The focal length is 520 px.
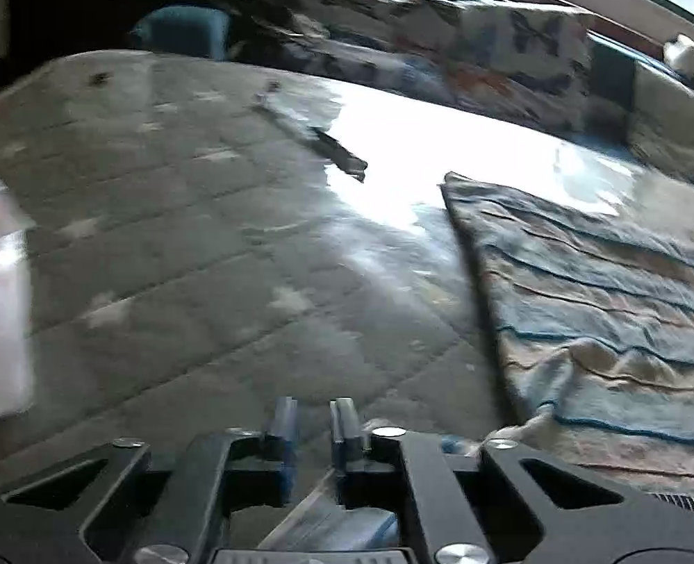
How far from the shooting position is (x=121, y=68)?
45.3 centimetres

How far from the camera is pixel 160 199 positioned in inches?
11.34

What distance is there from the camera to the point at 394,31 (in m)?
1.627

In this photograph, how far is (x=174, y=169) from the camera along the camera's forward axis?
0.317 meters

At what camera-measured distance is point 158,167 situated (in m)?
0.317

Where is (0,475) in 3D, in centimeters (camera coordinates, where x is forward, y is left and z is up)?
(14.0, 11.9, -6.8)

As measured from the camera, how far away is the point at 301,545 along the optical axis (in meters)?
0.153

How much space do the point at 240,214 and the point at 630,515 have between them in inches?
10.28

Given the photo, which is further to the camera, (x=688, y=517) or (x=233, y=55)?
(x=233, y=55)

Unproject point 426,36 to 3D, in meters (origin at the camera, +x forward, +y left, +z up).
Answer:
(1.639, -0.287, 0.851)

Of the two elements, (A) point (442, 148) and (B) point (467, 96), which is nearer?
(A) point (442, 148)

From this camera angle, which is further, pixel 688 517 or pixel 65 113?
pixel 65 113

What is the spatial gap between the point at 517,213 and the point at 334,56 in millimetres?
1359

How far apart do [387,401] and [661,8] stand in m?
3.043

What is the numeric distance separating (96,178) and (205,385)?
0.177 metres

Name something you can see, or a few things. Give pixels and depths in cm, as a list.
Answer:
- striped garment [656, 339]: 28.5 cm

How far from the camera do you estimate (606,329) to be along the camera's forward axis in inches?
10.99

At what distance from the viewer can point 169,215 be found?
277 millimetres
